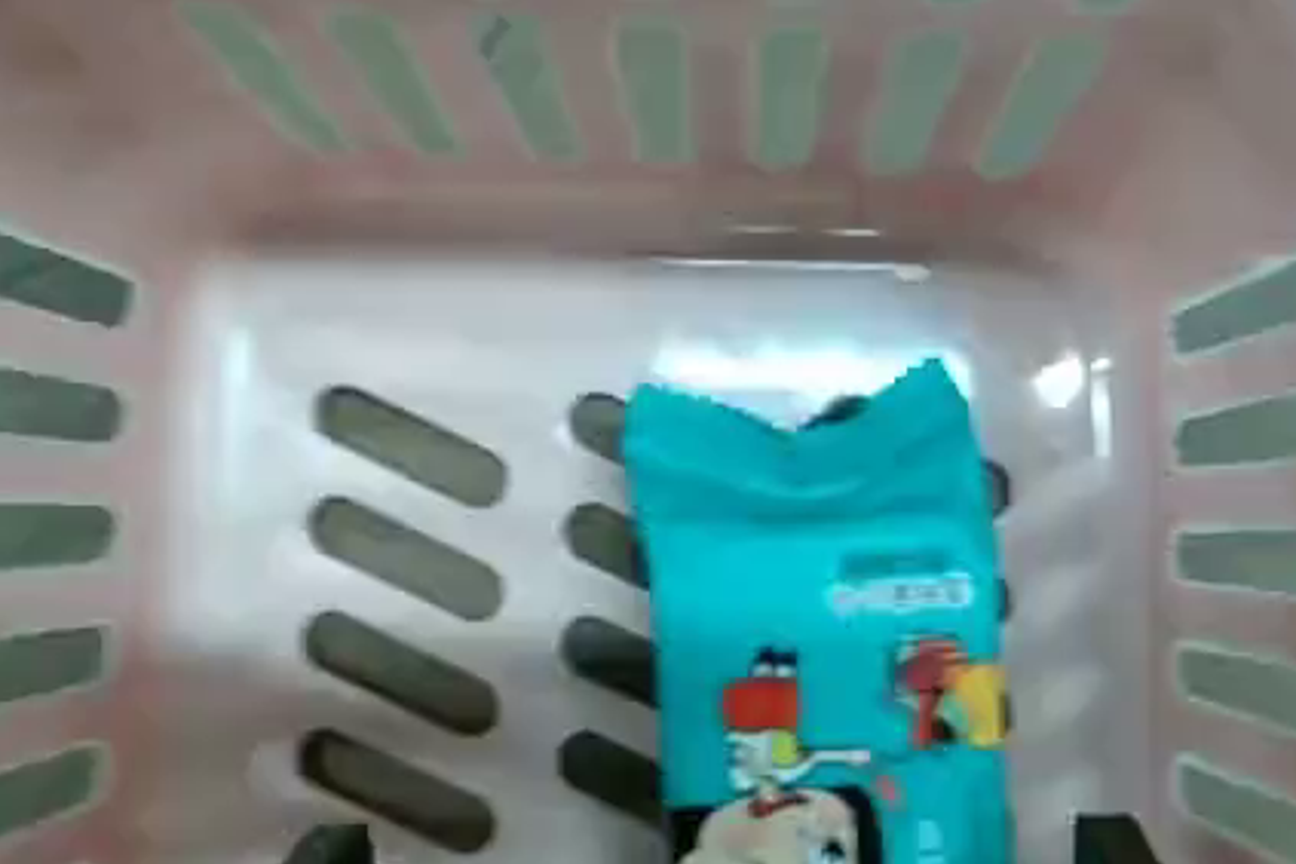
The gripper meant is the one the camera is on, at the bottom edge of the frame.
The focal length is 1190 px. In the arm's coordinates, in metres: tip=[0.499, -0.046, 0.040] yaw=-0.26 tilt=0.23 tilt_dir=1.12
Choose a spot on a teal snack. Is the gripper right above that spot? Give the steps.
Teal snack: at (847, 712)
Where the gripper would land: (736, 828)
Error right in the image ~ 0.015 m
Error up in the image ~ 0.015 m
Image right, in the arm's axes = (cos(yaw), sin(yaw)) = (cos(-0.26), sin(-0.26)) = (0.966, -0.257)
Image up, in the arm's axes = (-sin(yaw), cos(yaw)) = (0.257, 0.966)
Move = error right * image right + error up * image up = 0.015 * (0.966, -0.257) + 0.015 * (0.257, 0.966) = (0.018, 0.011) m
Target = tip + move = (0.499, -0.046) + (0.018, 0.011) = (0.517, -0.035) m
Length of the move = sqrt(0.018**2 + 0.011**2) = 0.021 m
Lined up (within 0.02 m)? 0.021 >= 0.02, so no
